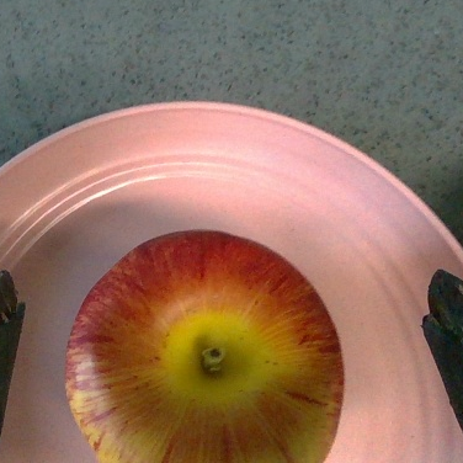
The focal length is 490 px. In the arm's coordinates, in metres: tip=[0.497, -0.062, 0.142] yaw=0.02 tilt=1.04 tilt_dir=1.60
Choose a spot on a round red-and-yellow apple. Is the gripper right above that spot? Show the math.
Round red-and-yellow apple: pixel (206, 351)
Where the gripper would land: (205, 299)
Error right in the image ≈ 0.000 m
Error up in the image ≈ -0.011 m
Image right, in the arm's axes = (cos(yaw), sin(yaw)) = (cos(0.02), sin(0.02)) = (1.000, 0.020)
Image up, in the arm's axes = (-sin(yaw), cos(yaw)) = (-0.020, 1.000)
Move = error right × image right + error up × image up = 0.000 × (1.000, 0.020) + (-0.011) × (-0.020, 1.000) = (0.000, -0.011) m
New position = tip + move = (0.497, -0.062) + (0.000, -0.011) = (0.497, -0.073) m
Length of the move = √(0.000² + (-0.011)²) = 0.011 m
Lined up (within 0.02 m)? 0.011 < 0.02, so yes
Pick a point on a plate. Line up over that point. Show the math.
Plate: pixel (128, 176)
Where the gripper would land: (205, 299)
Error right in the image ≈ -0.025 m
Error up in the image ≈ 0.061 m
Image right, in the arm's axes = (cos(yaw), sin(yaw)) = (cos(0.02), sin(0.02)) = (1.000, 0.020)
Image up, in the arm's axes = (-sin(yaw), cos(yaw)) = (-0.020, 1.000)
Move = error right × image right + error up × image up = -0.025 × (1.000, 0.020) + 0.061 × (-0.020, 1.000) = (-0.026, 0.060) m
New position = tip + move = (0.497, -0.062) + (-0.026, 0.060) = (0.471, -0.002) m
Length of the move = √((-0.026)² + 0.060²) = 0.065 m
Lined up already (within 0.02 m)? 0.065 ≥ 0.02, so no
